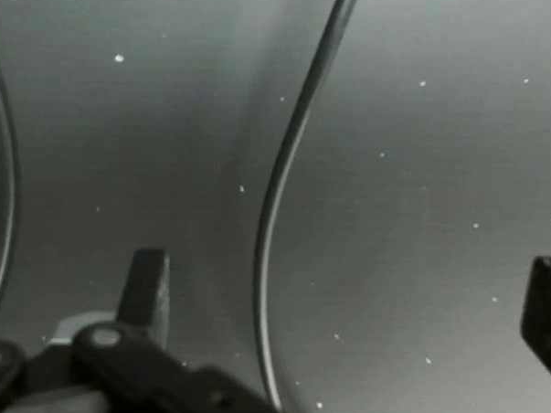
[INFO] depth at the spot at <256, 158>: 228 millimetres
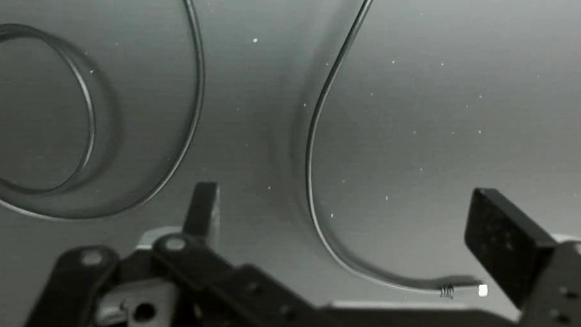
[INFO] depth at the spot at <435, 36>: 338 millimetres
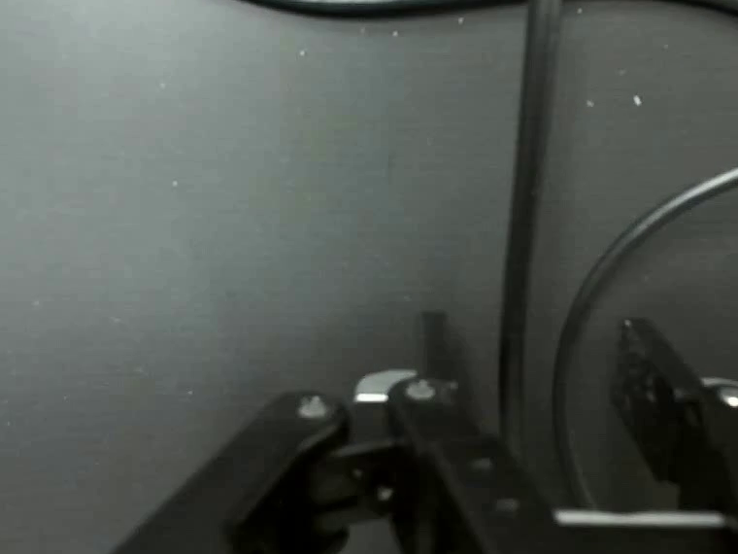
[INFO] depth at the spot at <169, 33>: 184 millimetres
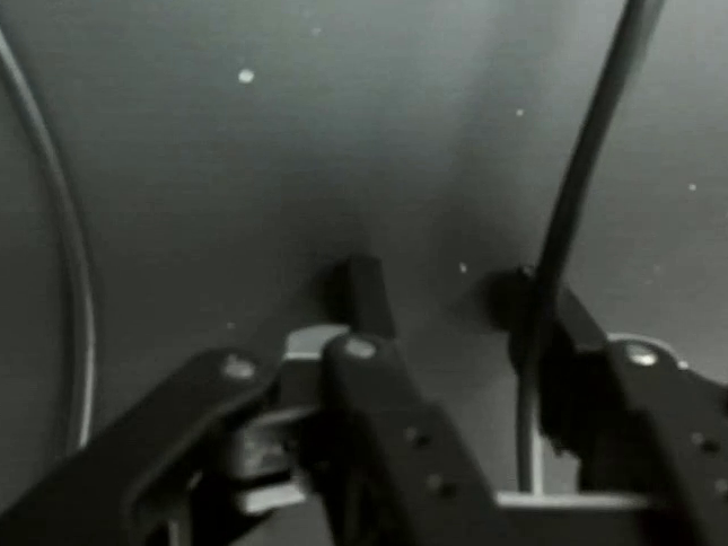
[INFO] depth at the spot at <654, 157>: 171 millimetres
